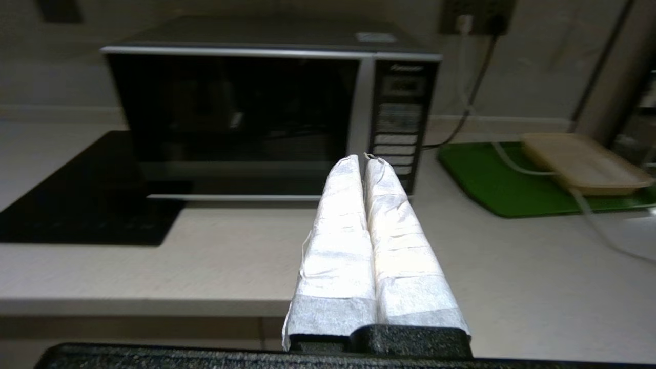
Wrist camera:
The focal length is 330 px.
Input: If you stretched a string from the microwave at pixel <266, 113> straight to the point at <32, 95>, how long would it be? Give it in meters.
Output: roughly 0.863 m
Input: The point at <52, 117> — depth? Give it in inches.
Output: roughly 37.0 in
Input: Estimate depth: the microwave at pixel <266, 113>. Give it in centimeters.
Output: roughly 51.1 cm
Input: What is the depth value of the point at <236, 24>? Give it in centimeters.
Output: roughly 64.0 cm
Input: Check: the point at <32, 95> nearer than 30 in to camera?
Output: no
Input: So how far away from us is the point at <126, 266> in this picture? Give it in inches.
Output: roughly 19.7 in
